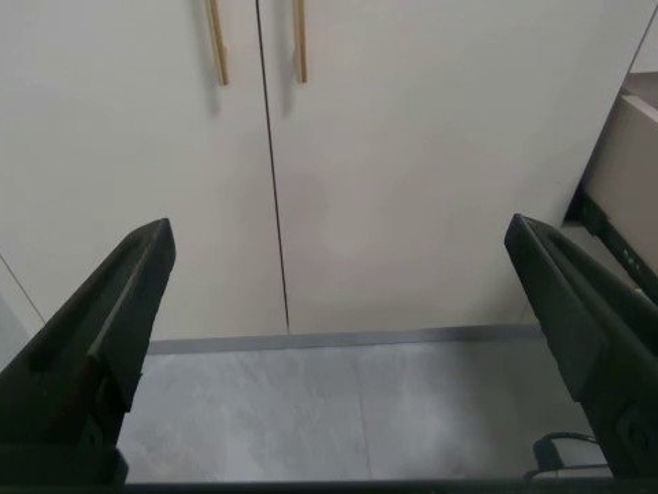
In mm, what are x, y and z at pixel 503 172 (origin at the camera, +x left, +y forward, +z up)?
(-218, 570, 94)

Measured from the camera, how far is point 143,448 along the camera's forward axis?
2.295ft

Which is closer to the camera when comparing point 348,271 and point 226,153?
point 226,153

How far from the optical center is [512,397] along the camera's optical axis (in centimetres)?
79.1

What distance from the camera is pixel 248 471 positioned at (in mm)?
685

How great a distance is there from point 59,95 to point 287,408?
578 millimetres

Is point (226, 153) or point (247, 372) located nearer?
point (226, 153)

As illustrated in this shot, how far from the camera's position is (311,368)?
0.826 m

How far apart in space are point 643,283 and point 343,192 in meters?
0.358

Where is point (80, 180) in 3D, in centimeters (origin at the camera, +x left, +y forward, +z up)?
(29.3, 51.0, 7.8)

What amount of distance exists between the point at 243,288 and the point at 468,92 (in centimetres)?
40.1

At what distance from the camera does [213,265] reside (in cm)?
62.5

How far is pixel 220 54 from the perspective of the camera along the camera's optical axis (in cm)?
41.2

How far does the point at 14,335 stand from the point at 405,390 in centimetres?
63.6

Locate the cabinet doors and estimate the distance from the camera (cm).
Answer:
[422,137], 52.8 cm

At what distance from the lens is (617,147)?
1.790 ft

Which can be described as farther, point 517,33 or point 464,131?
point 464,131

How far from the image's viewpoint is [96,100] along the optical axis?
0.453 metres
